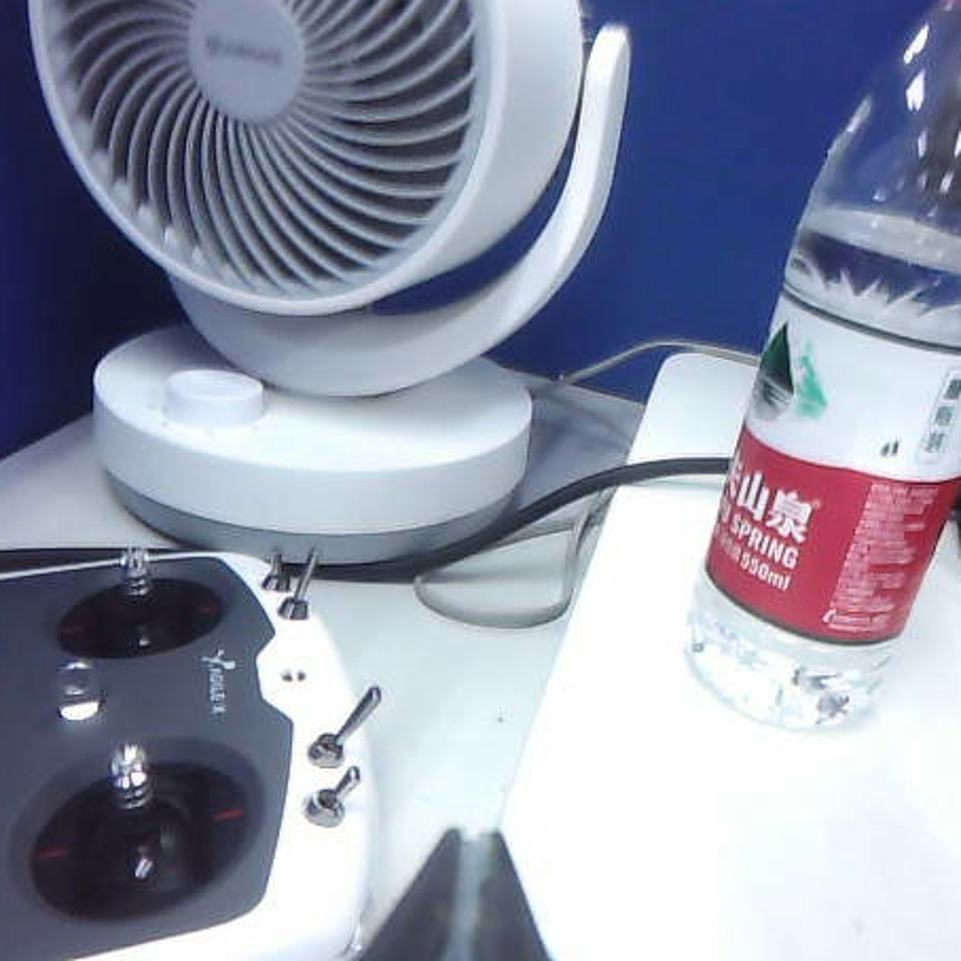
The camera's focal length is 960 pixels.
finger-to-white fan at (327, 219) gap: 12.2 inches.
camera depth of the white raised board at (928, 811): 10.7 inches.
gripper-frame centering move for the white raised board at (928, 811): 4.3 inches right, 5.6 inches down.
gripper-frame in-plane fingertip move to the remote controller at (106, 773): 4.1 inches left, 4.0 inches down.
